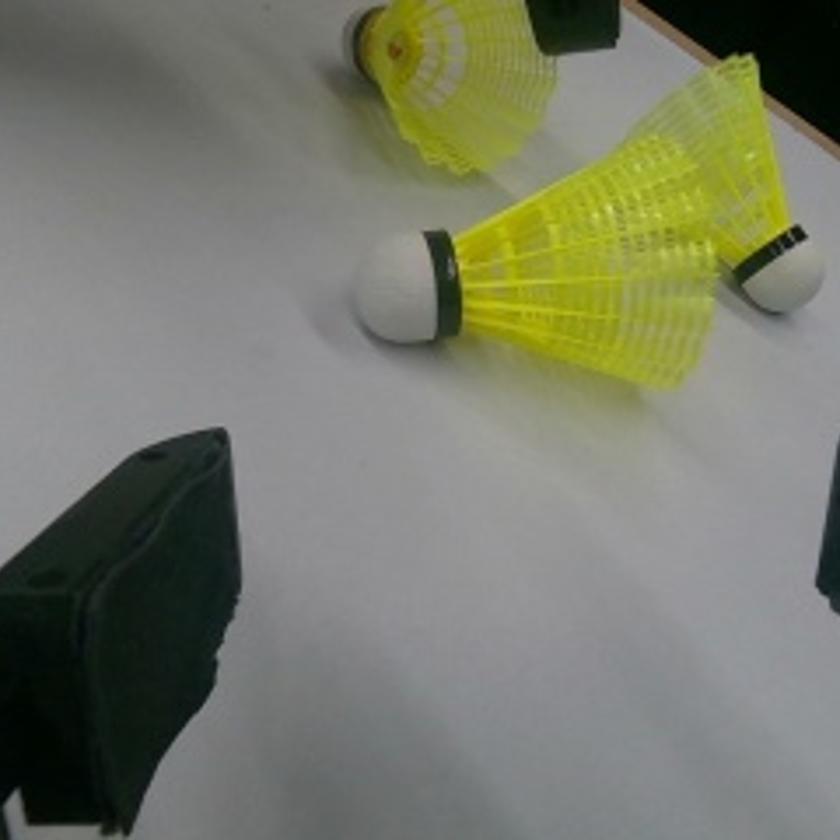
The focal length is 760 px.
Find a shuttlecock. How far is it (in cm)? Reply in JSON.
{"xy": [708, 117], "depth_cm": 24.5}
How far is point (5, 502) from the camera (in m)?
0.134
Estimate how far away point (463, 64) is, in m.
0.249
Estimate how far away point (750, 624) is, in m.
0.172
